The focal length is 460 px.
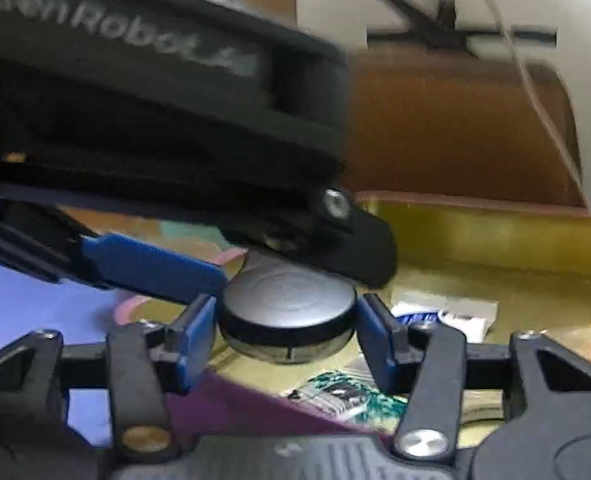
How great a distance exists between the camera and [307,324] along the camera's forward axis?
0.124 metres

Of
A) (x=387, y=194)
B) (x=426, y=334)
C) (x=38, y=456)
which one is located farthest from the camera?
(x=387, y=194)

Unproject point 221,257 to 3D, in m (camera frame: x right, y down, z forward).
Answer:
(-0.054, 0.013, 0.341)

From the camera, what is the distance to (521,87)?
43.6 centimetres

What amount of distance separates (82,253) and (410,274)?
0.317m

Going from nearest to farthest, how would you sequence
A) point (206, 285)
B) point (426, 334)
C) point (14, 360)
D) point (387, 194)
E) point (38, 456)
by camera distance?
point (38, 456)
point (14, 360)
point (426, 334)
point (206, 285)
point (387, 194)

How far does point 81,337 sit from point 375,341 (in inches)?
10.50

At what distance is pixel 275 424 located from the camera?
0.486 ft

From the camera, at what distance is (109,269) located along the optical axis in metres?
0.153

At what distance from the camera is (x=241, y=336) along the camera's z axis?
12.7 cm

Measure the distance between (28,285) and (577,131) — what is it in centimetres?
63.0

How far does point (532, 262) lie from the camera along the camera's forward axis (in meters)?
0.381

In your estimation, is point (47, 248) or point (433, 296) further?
point (433, 296)

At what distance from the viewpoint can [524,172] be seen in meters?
0.453

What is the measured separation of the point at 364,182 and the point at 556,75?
0.855 ft

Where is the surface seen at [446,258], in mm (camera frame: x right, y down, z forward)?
(138, 19, 418)

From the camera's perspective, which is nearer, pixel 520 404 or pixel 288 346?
pixel 520 404

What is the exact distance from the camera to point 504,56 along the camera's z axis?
1.514 ft

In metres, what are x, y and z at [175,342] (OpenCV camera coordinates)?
(-0.026, 0.023, 0.100)

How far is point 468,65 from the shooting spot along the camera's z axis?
449 millimetres

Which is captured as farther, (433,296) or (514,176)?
(514,176)

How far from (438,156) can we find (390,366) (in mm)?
398

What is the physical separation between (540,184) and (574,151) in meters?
0.074
